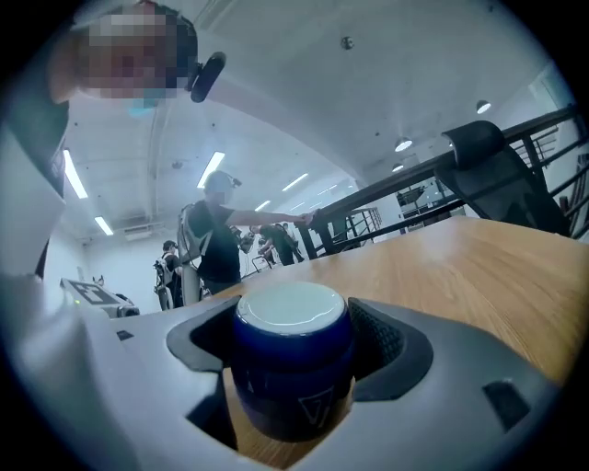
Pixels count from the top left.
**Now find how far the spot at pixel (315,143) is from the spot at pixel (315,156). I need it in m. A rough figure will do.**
Roughly 2.9 metres.

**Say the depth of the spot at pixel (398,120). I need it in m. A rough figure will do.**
Roughly 2.6 metres.

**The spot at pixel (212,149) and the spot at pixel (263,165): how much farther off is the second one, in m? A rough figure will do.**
Roughly 1.4 metres.

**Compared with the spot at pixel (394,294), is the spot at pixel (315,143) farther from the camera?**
Yes.

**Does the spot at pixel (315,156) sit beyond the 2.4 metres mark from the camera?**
Yes.

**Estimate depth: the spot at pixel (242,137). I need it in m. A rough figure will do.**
Roughly 2.8 metres.

